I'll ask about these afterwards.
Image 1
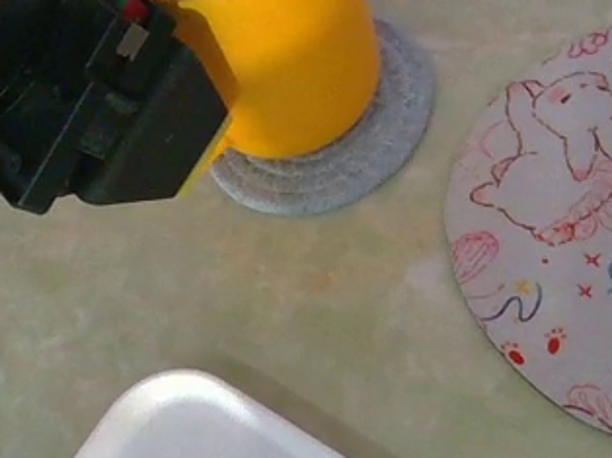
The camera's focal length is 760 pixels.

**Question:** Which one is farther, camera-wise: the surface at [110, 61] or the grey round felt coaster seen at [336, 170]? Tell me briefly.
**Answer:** The grey round felt coaster seen at [336, 170] is the more distant one.

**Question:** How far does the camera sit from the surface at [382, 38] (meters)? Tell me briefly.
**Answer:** The depth is 0.350m.

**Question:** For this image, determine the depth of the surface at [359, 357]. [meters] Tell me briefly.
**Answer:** It's about 0.282m away.

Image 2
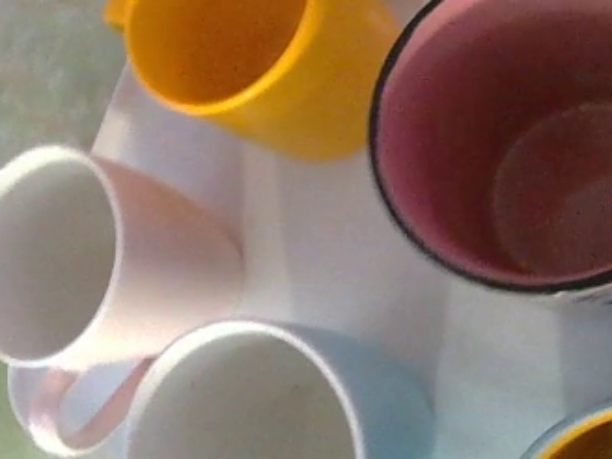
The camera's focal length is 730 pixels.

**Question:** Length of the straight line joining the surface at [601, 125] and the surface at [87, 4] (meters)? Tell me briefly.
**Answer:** It's about 0.301m.

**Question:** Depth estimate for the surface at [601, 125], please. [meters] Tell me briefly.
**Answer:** The camera is 0.270m from the surface at [601, 125].

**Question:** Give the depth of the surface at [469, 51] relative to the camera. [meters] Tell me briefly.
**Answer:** 0.212m.

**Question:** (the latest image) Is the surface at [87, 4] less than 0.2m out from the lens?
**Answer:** nope

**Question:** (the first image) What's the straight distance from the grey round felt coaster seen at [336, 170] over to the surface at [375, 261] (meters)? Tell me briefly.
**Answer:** I get 0.045m.

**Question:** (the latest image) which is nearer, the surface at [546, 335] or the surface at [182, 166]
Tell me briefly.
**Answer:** Looks like the surface at [546, 335].

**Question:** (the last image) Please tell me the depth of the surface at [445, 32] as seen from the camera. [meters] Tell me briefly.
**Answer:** It's roughly 0.198m from the lens.

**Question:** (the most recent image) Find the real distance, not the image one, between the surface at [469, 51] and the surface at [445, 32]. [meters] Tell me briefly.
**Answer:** approx 0.017m

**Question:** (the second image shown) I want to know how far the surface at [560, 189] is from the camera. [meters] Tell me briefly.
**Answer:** Looks like 0.276m.

